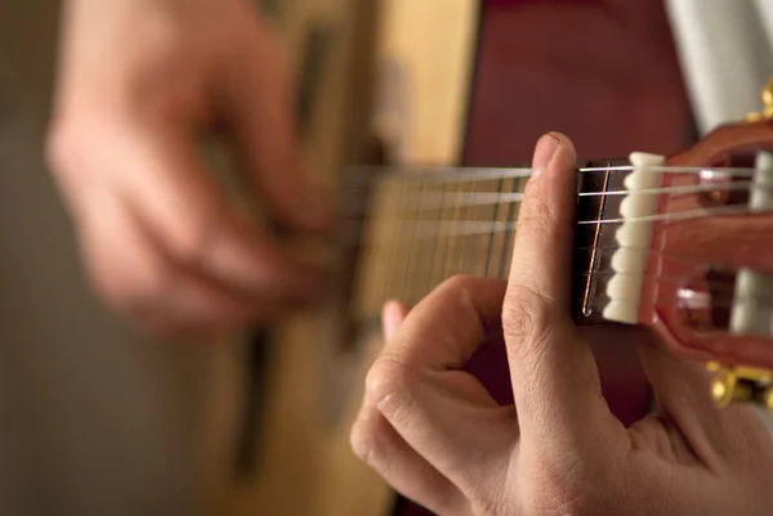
dist the guitar neck at (468, 232) to the fret wire at (394, 247) - 11.2 cm
the fret wire at (394, 247) observed depth - 52.5 cm
